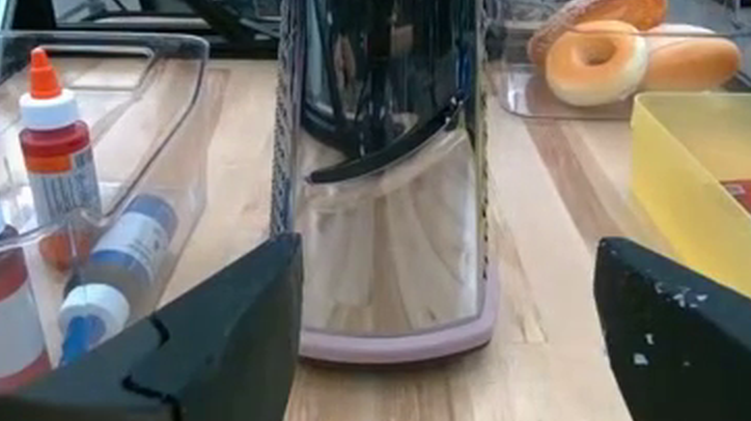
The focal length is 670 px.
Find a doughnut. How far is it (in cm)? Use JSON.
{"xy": [598, 54], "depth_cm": 60.8}
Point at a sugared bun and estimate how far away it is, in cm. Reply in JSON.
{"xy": [693, 63], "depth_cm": 60.5}
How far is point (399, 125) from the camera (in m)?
0.27
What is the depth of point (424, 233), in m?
0.29
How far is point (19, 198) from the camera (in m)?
0.46
